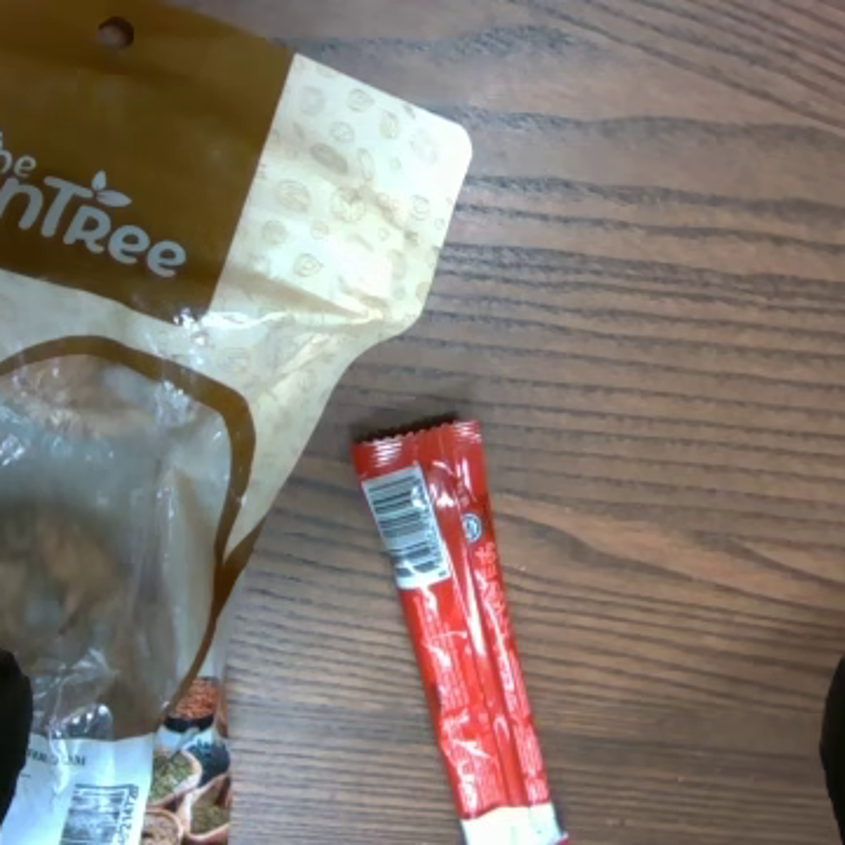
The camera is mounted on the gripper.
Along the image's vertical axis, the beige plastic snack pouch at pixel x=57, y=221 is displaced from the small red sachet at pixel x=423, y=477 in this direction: up.
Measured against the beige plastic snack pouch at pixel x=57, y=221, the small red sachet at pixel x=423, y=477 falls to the right in the image.
